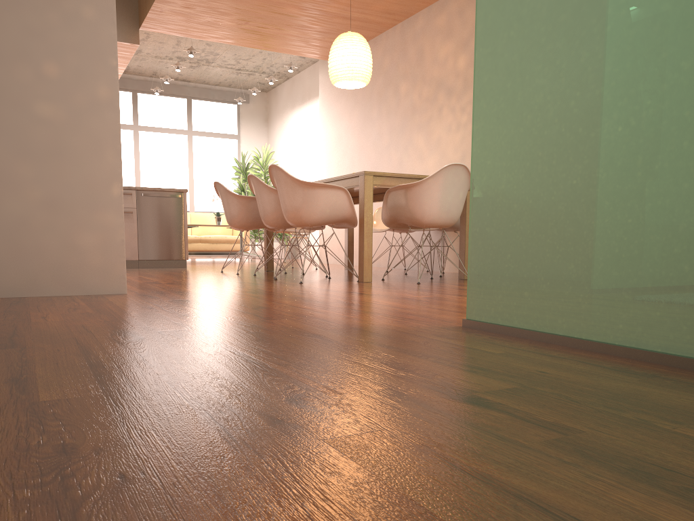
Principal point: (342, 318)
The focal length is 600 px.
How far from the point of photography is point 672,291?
141 centimetres

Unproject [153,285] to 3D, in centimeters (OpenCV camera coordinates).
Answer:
(-128, -23, 405)

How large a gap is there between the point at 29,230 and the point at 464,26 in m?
4.63

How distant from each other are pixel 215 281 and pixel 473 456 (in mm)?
3920

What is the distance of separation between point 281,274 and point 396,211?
4.86ft

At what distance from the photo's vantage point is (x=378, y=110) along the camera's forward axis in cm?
734

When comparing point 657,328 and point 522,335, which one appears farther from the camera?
point 522,335

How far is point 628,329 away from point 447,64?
5319 millimetres

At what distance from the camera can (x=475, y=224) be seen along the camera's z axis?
6.57 ft

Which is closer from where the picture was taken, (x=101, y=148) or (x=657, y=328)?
(x=657, y=328)

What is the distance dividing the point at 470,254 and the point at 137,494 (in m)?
1.57

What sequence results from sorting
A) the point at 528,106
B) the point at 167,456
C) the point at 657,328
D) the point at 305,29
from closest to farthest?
1. the point at 167,456
2. the point at 657,328
3. the point at 528,106
4. the point at 305,29

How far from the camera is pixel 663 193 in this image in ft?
4.64

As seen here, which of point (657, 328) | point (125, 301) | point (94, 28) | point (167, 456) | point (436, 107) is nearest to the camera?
point (167, 456)

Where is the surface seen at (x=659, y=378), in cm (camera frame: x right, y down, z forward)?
(68, 13, 129)

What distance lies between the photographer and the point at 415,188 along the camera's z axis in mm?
4325

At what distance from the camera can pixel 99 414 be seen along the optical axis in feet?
3.24

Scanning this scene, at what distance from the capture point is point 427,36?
6398 millimetres

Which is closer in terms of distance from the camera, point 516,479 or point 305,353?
point 516,479

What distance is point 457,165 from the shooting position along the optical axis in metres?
4.27

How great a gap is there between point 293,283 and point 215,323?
2.24m

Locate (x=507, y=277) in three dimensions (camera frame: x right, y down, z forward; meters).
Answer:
(0.52, -0.13, 1.89)

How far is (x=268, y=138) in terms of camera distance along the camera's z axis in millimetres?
12511
